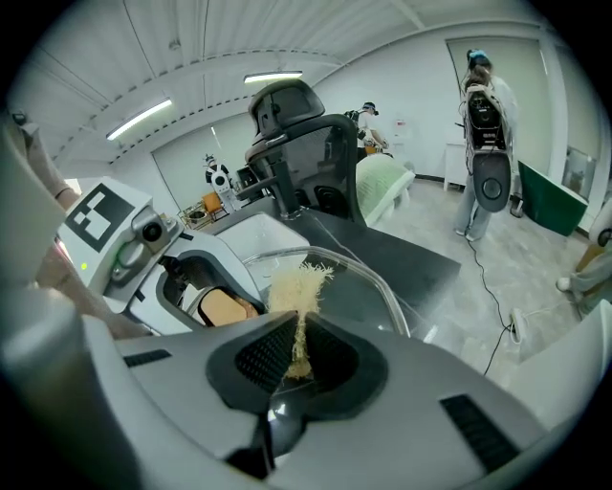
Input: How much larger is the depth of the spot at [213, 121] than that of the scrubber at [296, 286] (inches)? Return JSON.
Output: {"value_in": 96}
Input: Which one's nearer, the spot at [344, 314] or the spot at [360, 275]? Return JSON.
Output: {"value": "spot at [344, 314]"}
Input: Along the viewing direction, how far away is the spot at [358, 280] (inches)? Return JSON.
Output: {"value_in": 7}
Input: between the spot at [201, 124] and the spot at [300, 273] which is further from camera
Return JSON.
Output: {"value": "spot at [201, 124]"}
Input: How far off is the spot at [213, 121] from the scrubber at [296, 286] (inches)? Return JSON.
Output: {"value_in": 177}
